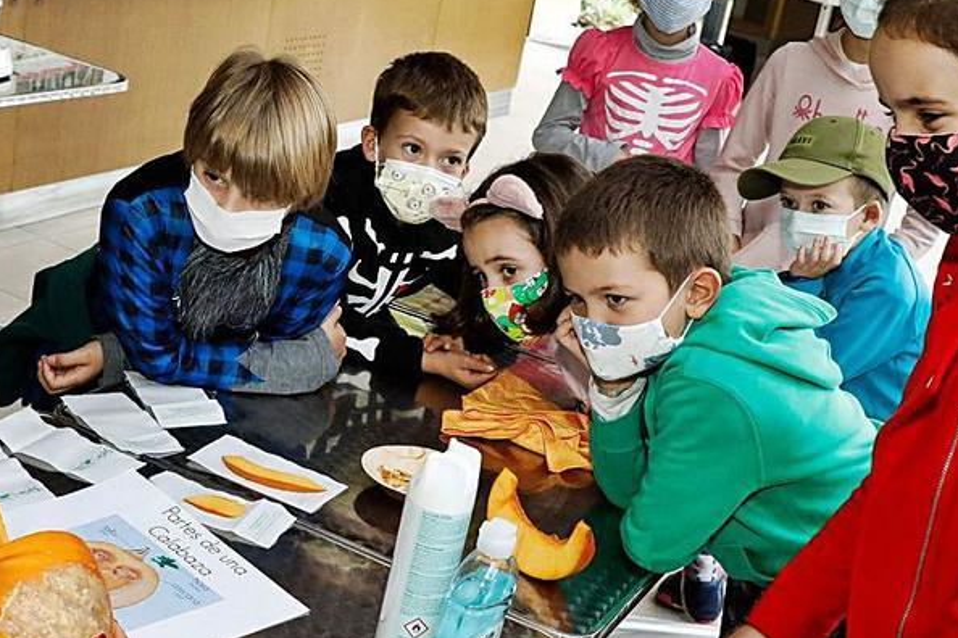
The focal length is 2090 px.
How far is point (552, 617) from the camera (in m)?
2.074
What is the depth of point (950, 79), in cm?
171.7
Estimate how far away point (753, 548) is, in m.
2.292
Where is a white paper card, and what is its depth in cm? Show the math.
Location: (165, 569)
Edges: (36, 503), (265, 627)
Size in pixels = sqrt((265 - 36)**2 + (627 - 503)**2) = 260 px
Physical size ~ 24.9 cm
Distance from the camera = focal length * physical size / size in pixels = 2090 * 24.9 / 260 = 200.2 cm
